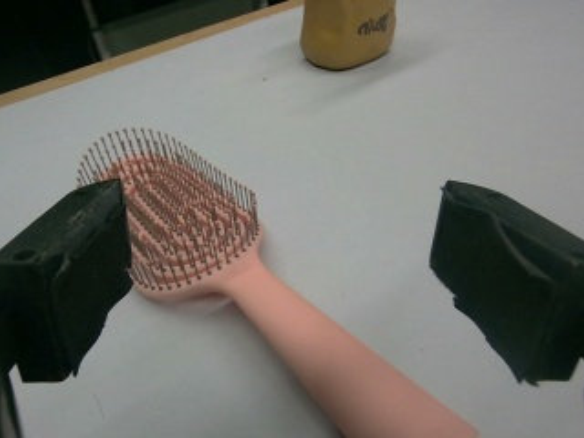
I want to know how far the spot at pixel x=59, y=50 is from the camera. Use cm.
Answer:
Maybe 139.2 centimetres.
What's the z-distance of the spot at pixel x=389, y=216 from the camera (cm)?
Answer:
About 21.6 centimetres.
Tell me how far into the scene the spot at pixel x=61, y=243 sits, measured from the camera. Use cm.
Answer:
It's 6.8 centimetres away.
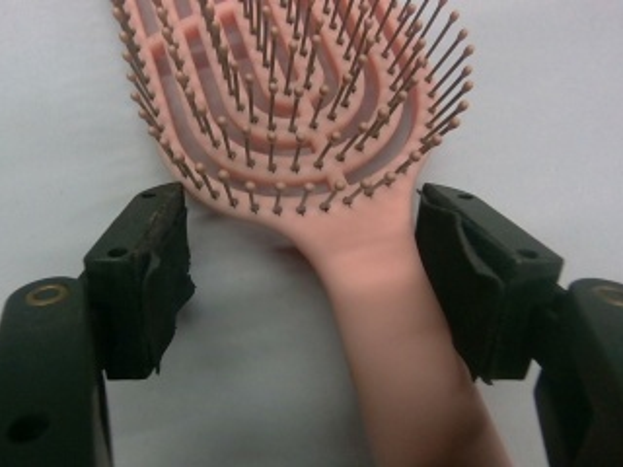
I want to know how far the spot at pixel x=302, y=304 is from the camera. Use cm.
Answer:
Maybe 10.4 centimetres.
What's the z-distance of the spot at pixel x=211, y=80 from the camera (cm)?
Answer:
About 9.5 centimetres.
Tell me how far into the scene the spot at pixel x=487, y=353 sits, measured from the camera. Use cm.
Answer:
It's 7.0 centimetres away.
